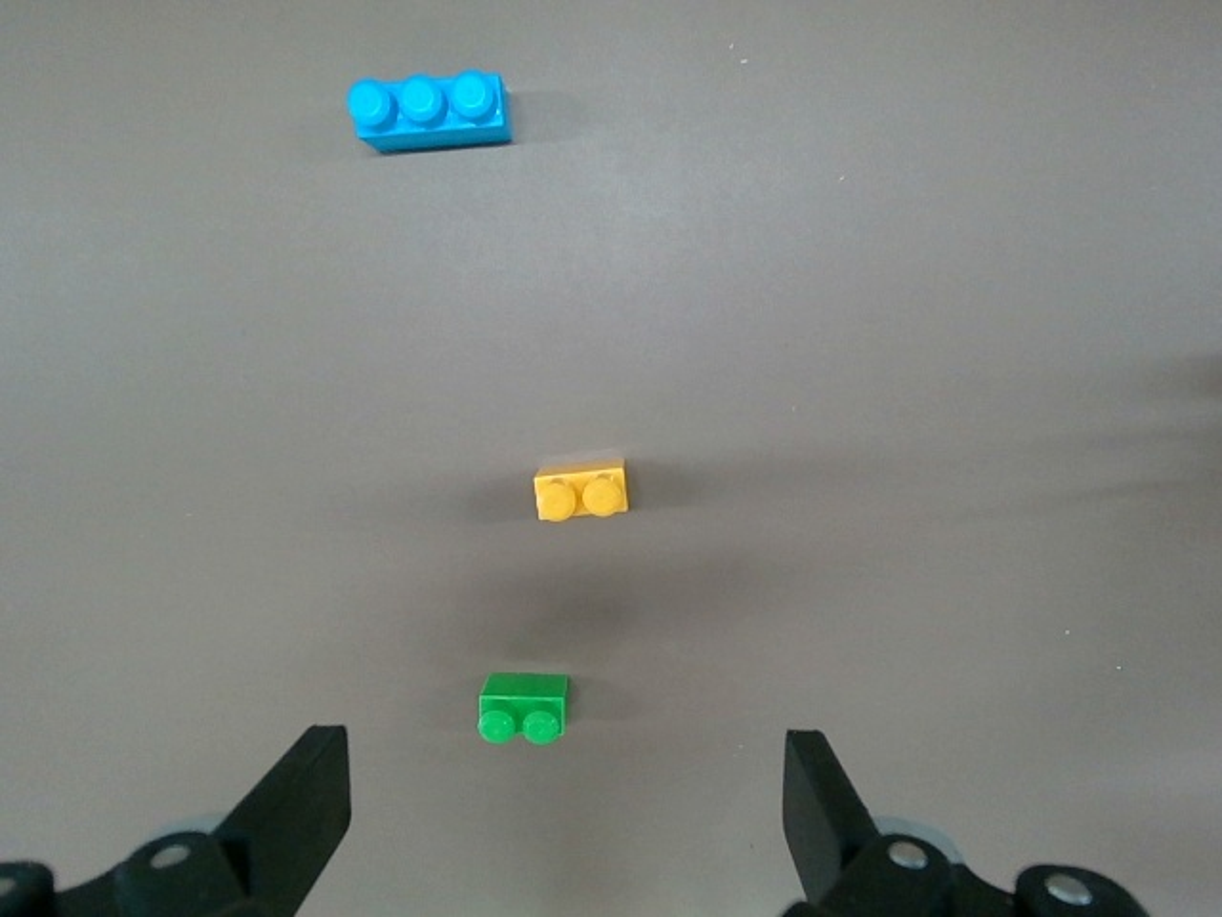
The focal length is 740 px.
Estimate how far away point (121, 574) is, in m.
0.564
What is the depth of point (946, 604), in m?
0.566
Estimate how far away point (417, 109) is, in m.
0.451
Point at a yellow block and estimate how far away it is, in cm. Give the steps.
Location: (592, 488)
Edges: (537, 496), (624, 485)
Size in pixels = sqrt((624 - 537)^2 + (496 - 485)^2) = 88 px
Actual size: about 6.0 cm
Distance from the camera = focal length * actual size / size in pixels = 740 * 6.0 / 88 = 50.5 cm
